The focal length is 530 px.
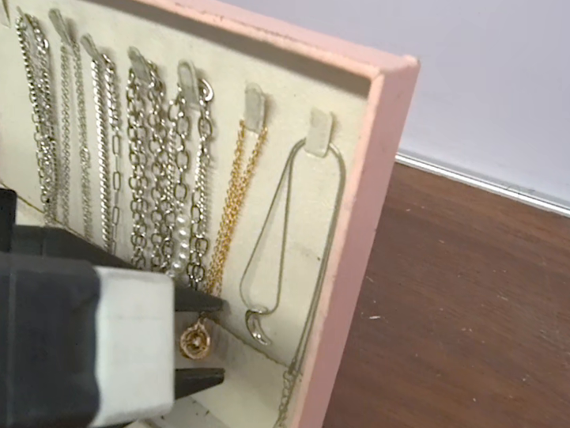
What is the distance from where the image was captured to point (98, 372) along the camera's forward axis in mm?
107

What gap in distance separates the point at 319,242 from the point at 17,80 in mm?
186

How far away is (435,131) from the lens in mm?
563

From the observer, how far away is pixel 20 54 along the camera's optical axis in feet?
0.872

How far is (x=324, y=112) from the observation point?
17.9 centimetres

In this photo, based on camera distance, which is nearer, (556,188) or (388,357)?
(388,357)

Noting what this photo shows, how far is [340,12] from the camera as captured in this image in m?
0.558

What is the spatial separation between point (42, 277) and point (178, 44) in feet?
0.399

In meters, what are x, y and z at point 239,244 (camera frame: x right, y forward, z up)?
(-0.019, 0.217, -0.012)

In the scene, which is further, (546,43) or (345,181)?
(546,43)

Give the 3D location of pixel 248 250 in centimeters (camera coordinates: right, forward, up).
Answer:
(-1.5, 21.5, -1.4)

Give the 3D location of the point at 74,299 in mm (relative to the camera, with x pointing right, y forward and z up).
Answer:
(-46, 111, -17)

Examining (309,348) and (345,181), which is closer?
(345,181)

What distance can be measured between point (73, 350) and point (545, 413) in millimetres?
345

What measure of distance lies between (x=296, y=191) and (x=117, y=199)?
0.336 feet

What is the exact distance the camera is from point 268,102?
0.191 m

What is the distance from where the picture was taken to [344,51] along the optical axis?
16.3 centimetres

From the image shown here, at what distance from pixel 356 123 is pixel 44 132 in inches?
6.96

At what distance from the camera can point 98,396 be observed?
0.106 metres

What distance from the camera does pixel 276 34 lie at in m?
0.169

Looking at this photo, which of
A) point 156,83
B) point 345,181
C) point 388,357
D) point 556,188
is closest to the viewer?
point 345,181

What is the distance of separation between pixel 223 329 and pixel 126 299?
0.120 metres

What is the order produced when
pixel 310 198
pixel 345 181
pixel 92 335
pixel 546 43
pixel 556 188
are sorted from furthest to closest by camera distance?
pixel 556 188 → pixel 546 43 → pixel 310 198 → pixel 345 181 → pixel 92 335
